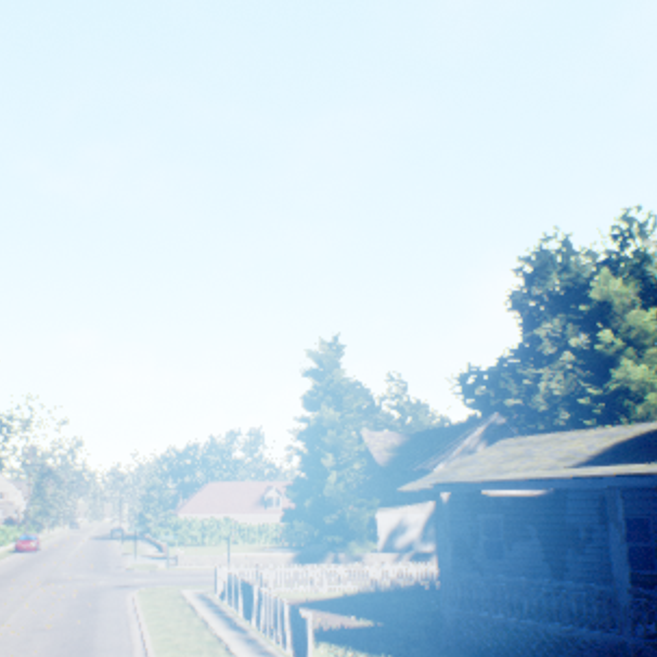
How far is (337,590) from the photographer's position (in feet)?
102

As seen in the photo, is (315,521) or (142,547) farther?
(142,547)

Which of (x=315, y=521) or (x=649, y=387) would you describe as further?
(x=315, y=521)

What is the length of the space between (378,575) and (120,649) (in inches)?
651

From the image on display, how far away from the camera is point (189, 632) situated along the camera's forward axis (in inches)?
769

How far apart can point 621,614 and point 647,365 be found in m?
25.4

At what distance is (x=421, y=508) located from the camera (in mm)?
53240

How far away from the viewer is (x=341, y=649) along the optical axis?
1809 cm

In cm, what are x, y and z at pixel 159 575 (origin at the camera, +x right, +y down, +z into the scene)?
(-983, 1431, 3768)

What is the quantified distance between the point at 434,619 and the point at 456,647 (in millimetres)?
5228

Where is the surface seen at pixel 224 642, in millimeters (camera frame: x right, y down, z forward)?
(-2917, 8661, 18063)

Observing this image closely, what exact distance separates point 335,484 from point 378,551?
710cm

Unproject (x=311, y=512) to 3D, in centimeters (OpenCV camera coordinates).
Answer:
(-151, 1306, 4744)

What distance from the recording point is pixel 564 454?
81.0ft

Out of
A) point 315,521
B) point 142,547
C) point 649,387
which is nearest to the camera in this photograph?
point 649,387

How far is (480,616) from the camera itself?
17841 millimetres

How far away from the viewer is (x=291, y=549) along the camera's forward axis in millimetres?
65741

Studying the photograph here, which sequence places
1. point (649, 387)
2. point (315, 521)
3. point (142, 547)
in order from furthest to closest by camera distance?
point (142, 547), point (315, 521), point (649, 387)

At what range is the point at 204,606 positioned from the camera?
82.5 ft

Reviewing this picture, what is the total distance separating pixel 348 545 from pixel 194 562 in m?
10.5

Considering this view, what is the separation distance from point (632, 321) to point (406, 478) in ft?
88.9

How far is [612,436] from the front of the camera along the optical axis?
25419 mm
